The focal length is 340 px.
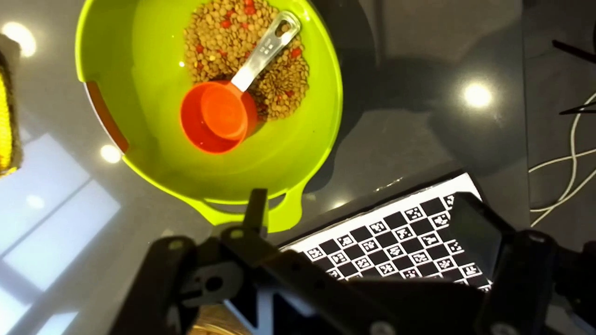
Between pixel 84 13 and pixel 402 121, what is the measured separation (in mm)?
259

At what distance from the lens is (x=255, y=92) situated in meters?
0.306

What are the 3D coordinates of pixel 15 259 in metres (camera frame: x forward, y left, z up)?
(0.513, 0.424, -0.138)

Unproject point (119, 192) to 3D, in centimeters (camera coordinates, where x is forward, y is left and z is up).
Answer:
(41.3, 21.6, -3.0)

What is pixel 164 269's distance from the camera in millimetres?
95

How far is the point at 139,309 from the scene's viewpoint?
0.081 m

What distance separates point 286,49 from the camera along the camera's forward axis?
0.279 m

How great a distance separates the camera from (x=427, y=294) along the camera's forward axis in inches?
3.57

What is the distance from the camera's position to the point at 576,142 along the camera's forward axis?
3.626ft

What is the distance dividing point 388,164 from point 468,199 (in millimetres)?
194

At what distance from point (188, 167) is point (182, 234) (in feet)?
0.528

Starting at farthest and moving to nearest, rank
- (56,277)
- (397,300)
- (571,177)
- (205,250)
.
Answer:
(571,177), (56,277), (205,250), (397,300)

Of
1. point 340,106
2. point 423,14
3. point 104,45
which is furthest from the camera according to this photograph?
point 423,14

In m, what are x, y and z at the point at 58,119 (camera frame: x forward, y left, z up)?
(0.371, 0.261, 0.052)

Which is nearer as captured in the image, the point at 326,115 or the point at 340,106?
the point at 340,106

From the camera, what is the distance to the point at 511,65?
0.279 meters

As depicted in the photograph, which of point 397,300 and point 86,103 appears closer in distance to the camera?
point 397,300

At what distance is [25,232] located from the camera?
1.562 ft

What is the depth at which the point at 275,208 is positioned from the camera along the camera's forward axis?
27.8 cm

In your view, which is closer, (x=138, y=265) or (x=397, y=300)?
(x=397, y=300)

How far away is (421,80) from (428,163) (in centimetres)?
8.3

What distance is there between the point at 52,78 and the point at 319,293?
0.386 meters

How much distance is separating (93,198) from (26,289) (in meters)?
0.272
